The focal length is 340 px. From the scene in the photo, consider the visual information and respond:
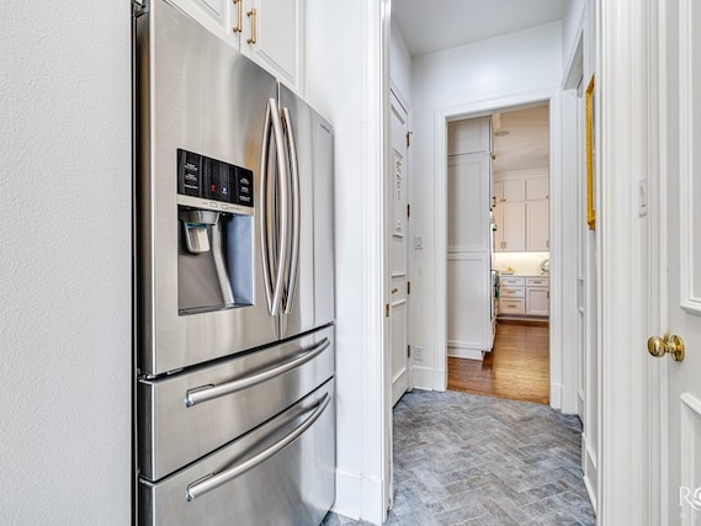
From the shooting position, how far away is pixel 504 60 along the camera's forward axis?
2669 millimetres

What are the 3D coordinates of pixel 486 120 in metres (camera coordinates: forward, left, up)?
(3.53, -1.46, 1.53)

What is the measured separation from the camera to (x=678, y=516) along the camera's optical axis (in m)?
0.82

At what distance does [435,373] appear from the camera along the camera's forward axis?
2.90m

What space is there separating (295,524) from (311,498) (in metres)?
0.11

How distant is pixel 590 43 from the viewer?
5.27 feet

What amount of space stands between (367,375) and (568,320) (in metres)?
1.81

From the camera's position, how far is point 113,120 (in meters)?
0.76

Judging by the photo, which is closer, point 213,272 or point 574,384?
point 213,272

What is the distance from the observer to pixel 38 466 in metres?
0.64

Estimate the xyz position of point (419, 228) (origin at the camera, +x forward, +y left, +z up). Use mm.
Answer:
(2962, -621, 306)

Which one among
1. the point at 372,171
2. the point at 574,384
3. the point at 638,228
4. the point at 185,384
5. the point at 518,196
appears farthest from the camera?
the point at 518,196

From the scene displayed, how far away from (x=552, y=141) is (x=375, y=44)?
5.84 feet

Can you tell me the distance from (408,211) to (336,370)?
5.68 feet

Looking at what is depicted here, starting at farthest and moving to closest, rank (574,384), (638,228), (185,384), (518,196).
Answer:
(518,196), (574,384), (638,228), (185,384)

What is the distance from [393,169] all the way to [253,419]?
1930 mm

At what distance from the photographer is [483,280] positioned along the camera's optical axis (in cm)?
366

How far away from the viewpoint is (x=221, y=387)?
36.5 inches

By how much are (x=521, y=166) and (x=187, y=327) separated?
22.8ft

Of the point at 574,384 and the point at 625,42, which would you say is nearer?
the point at 625,42

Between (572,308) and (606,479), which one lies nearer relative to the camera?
(606,479)

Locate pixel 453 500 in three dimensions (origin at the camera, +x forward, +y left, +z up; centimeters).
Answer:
(157, -49, -113)

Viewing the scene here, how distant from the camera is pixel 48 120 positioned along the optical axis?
0.67 meters
